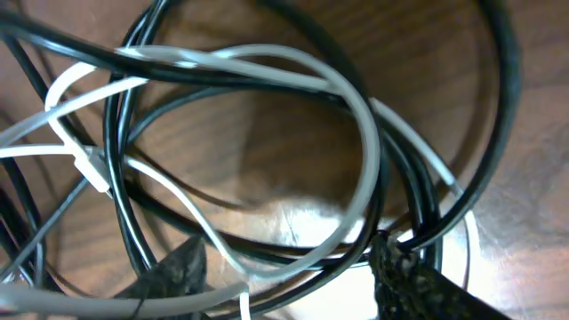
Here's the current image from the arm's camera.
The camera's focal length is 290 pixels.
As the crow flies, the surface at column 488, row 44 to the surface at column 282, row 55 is 65 mm.
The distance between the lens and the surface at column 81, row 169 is 126 mm.
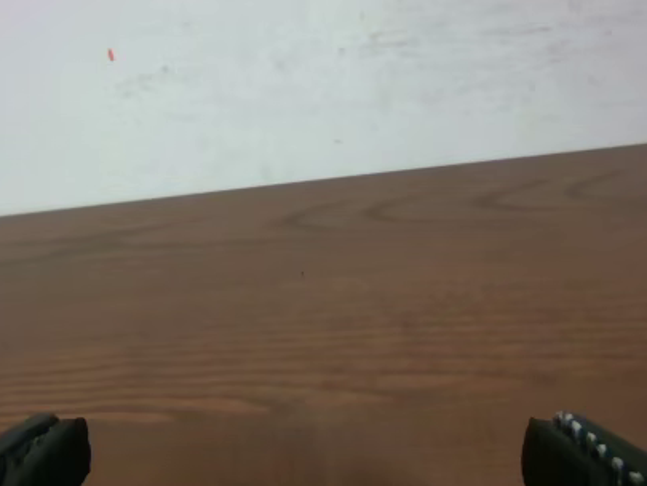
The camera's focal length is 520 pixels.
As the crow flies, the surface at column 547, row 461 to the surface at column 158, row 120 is 563 mm.
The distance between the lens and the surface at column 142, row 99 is 567 mm.
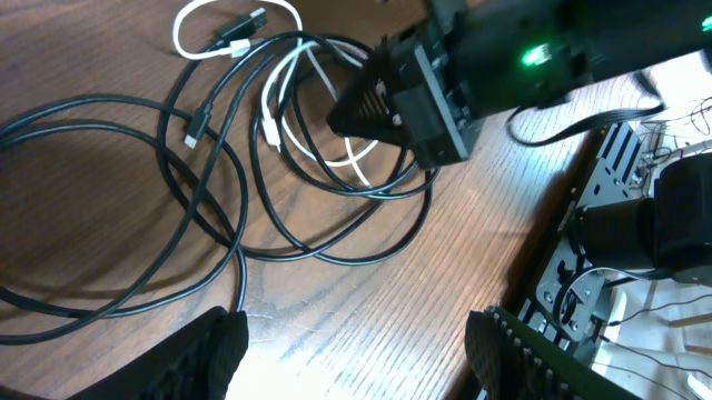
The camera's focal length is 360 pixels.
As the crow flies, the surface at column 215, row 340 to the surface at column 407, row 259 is 223 mm.
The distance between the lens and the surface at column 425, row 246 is 305 mm.
